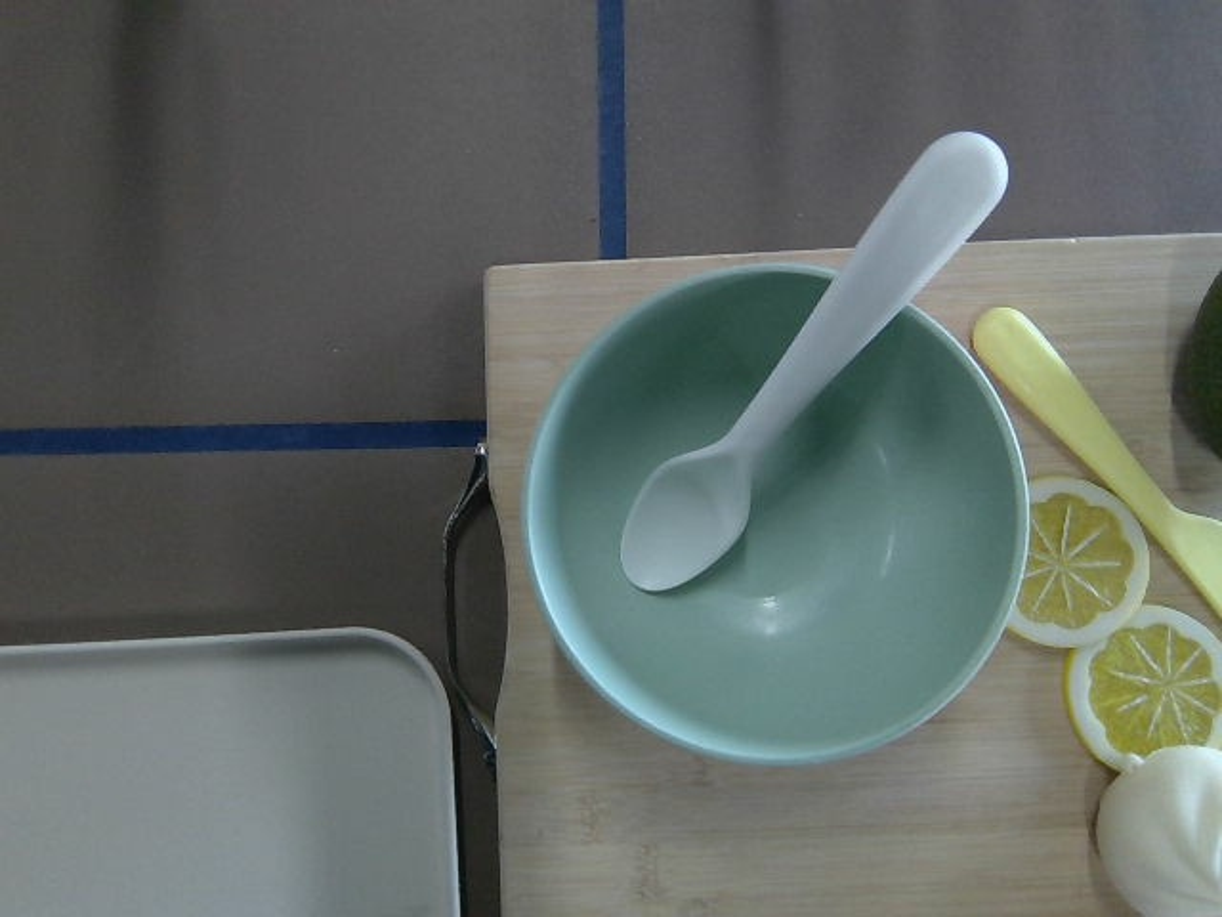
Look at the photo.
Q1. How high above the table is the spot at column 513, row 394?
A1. It's 1.6 cm up.

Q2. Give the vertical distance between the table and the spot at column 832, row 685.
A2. Its height is 6.4 cm.

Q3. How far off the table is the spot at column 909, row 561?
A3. Its height is 5.6 cm.

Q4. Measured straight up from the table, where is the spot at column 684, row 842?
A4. Its height is 1.5 cm.

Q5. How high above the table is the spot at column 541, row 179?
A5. Its height is 0.0 cm.

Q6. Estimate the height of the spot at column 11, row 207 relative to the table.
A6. Its height is 0.0 cm.

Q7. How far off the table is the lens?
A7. It's 32.9 cm up.

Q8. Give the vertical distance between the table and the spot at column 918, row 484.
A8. It's 5.7 cm up.

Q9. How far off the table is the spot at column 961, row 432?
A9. Its height is 7.4 cm.

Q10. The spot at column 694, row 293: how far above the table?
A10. It's 8.3 cm up.

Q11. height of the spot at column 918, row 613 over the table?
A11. Its height is 6.7 cm.

